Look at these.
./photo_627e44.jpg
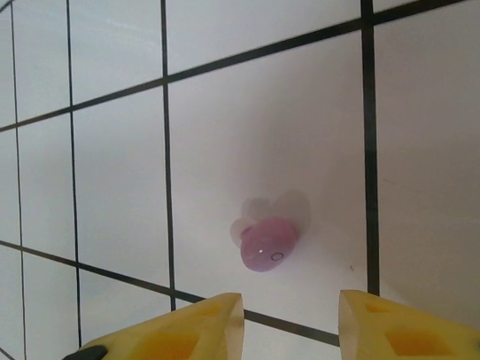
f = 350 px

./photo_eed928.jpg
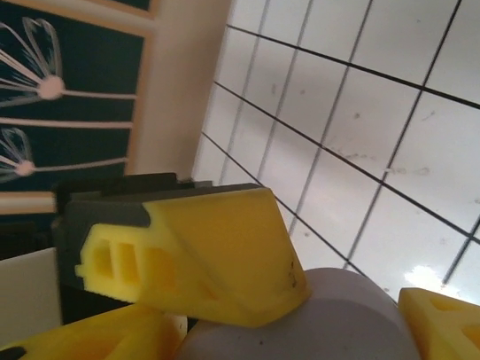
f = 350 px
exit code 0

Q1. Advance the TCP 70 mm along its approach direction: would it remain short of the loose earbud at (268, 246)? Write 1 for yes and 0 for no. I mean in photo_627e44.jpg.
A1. 0

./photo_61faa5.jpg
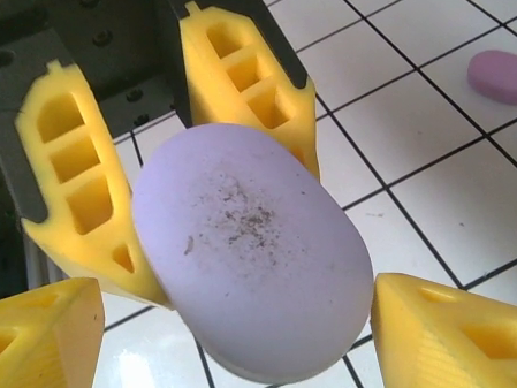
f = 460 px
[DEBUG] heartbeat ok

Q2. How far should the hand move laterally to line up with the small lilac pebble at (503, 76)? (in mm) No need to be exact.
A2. Right: 243 mm

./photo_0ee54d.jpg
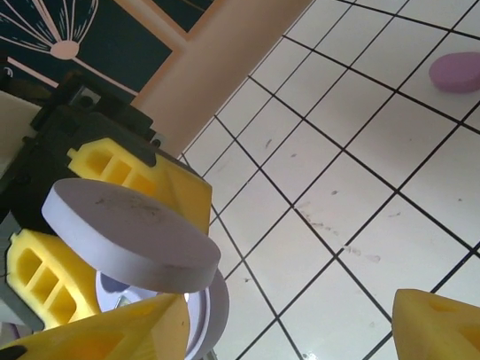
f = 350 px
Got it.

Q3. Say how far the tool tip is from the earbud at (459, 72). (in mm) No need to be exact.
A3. 376 mm

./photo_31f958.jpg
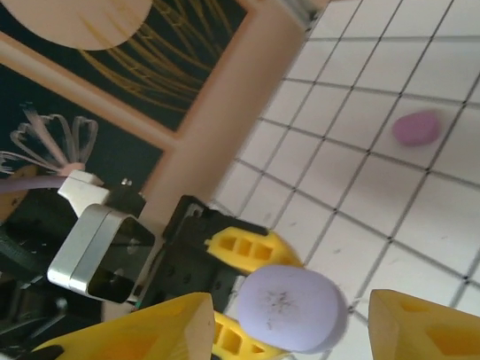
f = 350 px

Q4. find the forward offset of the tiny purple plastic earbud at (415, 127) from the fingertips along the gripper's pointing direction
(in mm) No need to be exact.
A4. 371 mm

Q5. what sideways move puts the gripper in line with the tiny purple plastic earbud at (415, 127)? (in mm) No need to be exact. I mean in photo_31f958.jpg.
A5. Right: 170 mm

